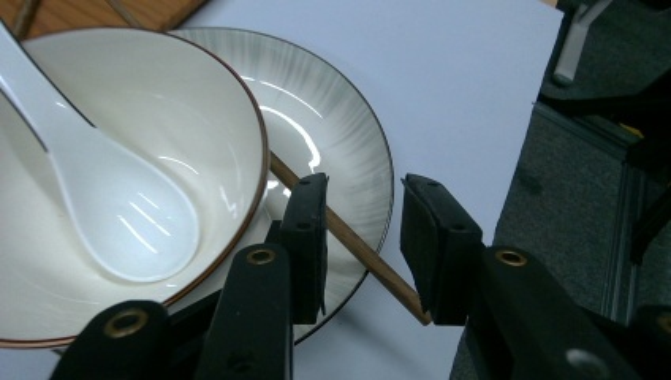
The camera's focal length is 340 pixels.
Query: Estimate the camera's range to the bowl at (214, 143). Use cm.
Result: 16.1 cm
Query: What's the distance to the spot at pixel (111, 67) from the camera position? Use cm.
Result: 14.0 cm
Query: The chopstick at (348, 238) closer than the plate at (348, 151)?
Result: yes
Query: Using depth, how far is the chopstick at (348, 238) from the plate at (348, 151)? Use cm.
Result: 5.5 cm
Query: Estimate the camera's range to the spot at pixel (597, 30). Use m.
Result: 1.392 m
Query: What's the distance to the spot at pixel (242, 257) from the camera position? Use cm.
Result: 7.2 cm
